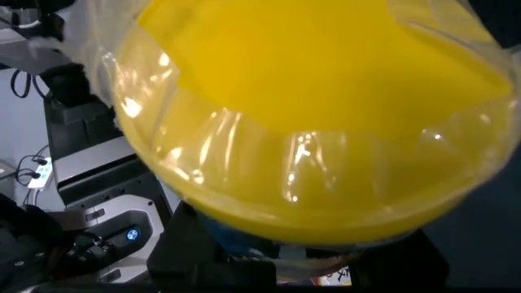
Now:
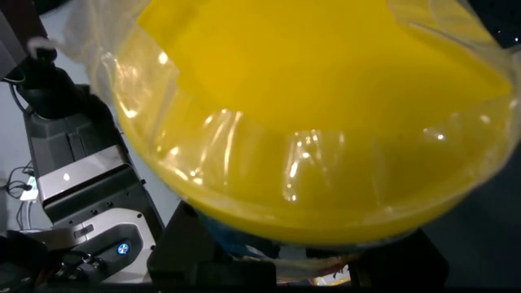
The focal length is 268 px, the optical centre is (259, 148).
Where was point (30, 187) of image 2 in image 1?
[38, 175]
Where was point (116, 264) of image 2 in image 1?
[124, 249]
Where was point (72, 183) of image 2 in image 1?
[87, 168]
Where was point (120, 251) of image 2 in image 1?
[130, 236]
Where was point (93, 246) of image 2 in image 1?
[103, 229]
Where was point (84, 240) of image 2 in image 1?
[95, 223]
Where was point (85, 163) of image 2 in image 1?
[99, 149]
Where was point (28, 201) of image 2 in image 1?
[36, 189]
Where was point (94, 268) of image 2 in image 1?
[103, 252]
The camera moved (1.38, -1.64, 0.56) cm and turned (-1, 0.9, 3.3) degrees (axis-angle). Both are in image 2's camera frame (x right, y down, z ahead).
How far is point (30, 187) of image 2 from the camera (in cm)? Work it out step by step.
In image 1: (38, 175)
Lens distortion: small
With the camera's turn undone = (38, 175) rotated by (1, -0.9, -3.3) degrees = (33, 184)
Parallax in x = 33 - 30 = 3 px, too small to triangulate
Estimated depth ≈ 138.3 cm
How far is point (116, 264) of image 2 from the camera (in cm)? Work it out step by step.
In image 1: (124, 249)
Lens distortion: small
With the camera's turn undone = (124, 249) rotated by (1, -0.9, -3.3) degrees = (126, 252)
Parallax in y = 252 - 264 = -12 px
Pixels from centre = 252 - 148 = 104 px
Depth = (focal length · move down - pixels from centre · move ahead) / parallax = (268 · (-1.64) - 104 · 0.56) / (-12) = (-439.52 - 58.24) / (-12) = -497.76 / (-12) = 41.5 cm
